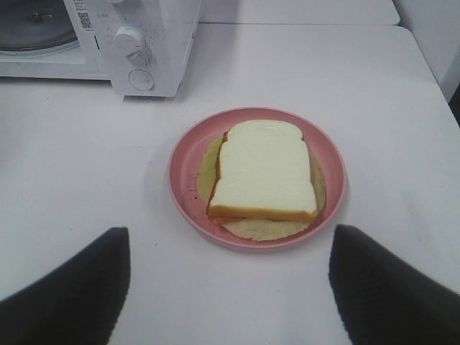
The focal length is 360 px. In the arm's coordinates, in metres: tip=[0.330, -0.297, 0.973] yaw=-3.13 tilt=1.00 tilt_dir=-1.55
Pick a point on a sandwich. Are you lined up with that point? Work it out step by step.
Sandwich: pixel (263, 172)
Going straight down, the gripper lands: below the image
Offset right in the image ≈ 0.038 m
Offset up in the image ≈ 0.177 m
Image right, in the arm's axes = (cos(yaw), sin(yaw)) = (cos(-3.13), sin(-3.13)) = (-1.000, -0.012)
Image up, in the arm's axes = (-sin(yaw), cos(yaw)) = (0.012, -1.000)
Move = offset right × image right + offset up × image up = 0.038 × (-1.000, -0.012) + 0.177 × (0.012, -1.000) = (-0.036, -0.177) m
Goal = tip + move = (0.330, -0.297) + (-0.036, -0.177) = (0.294, -0.474) m
Length of the move = √((-0.036)² + (-0.177)²) = 0.181 m
Lined up (within 0.02 m)? 0.181 ≥ 0.02, so no
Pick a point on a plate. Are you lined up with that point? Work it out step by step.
Plate: pixel (183, 172)
Going straight down, the gripper lands: below the image
Offset right in the image ≈ -0.057 m
Offset up in the image ≈ 0.208 m
Image right, in the arm's axes = (cos(yaw), sin(yaw)) = (cos(-3.13), sin(-3.13)) = (-1.000, -0.012)
Image up, in the arm's axes = (-sin(yaw), cos(yaw)) = (0.012, -1.000)
Move = offset right × image right + offset up × image up = -0.057 × (-1.000, -0.012) + 0.208 × (0.012, -1.000) = (0.059, -0.207) m
Goal = tip + move = (0.330, -0.297) + (0.059, -0.207) = (0.389, -0.504) m
Length of the move = √(0.059² + (-0.207)²) = 0.215 m
Lined up (within 0.02 m)? 0.215 ≥ 0.02, so no
